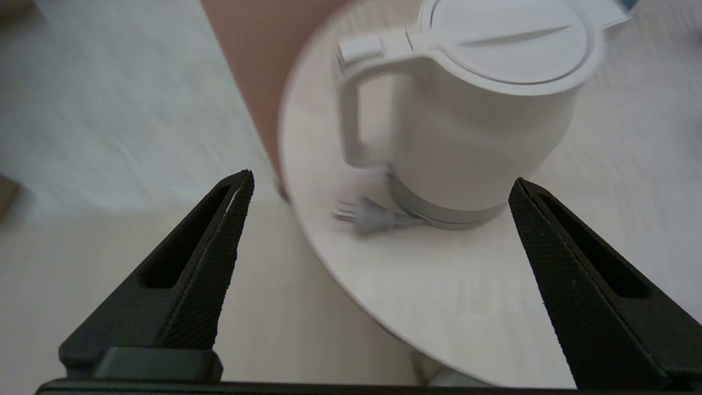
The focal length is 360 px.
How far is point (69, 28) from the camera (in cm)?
174.8
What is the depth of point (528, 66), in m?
0.22
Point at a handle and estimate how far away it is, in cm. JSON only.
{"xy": [374, 55], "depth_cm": 22.4}
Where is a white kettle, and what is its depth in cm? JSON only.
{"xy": [498, 56], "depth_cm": 22.2}
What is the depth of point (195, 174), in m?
1.36
